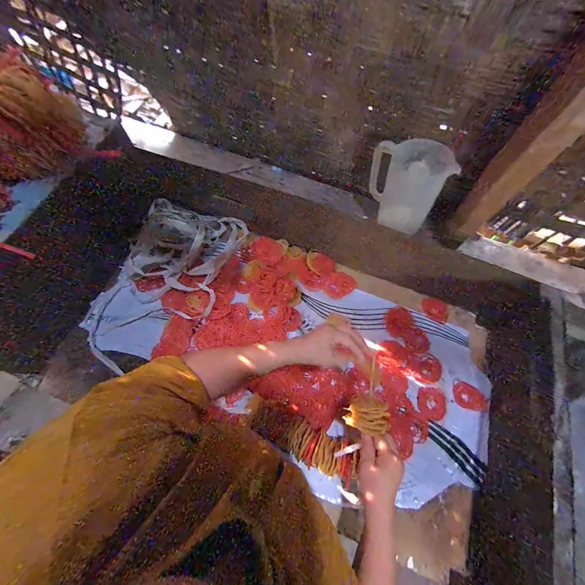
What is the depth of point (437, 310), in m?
0.666
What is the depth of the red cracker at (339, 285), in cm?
68.7
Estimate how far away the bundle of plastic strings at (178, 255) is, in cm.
66.7
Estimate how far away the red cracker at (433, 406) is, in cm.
58.1
